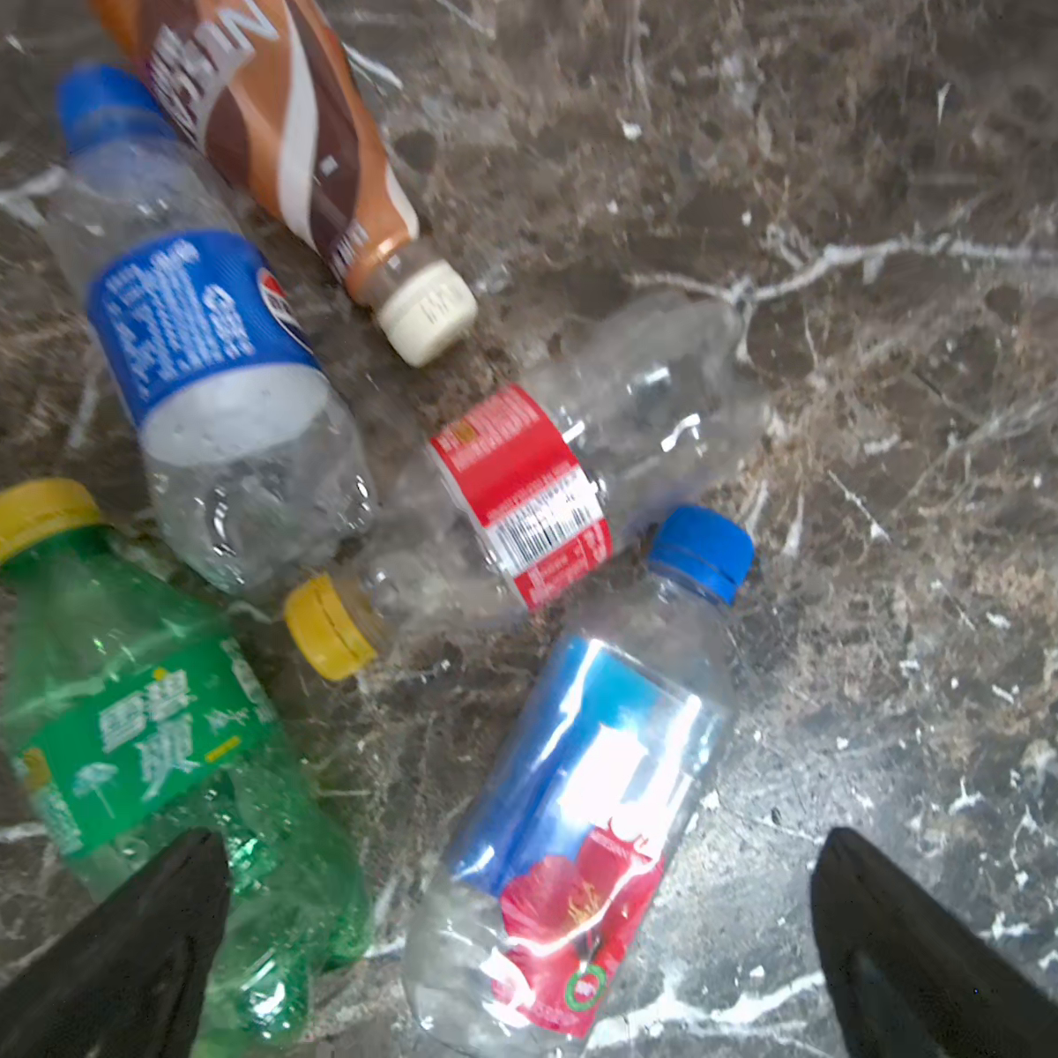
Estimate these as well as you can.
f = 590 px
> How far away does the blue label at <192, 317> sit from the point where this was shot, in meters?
0.160
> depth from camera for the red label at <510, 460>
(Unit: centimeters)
16.2
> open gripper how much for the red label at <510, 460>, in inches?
1.2
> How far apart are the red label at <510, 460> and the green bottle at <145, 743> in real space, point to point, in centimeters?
11.6
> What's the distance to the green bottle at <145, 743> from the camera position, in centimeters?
15.1
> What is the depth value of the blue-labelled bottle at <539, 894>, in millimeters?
161
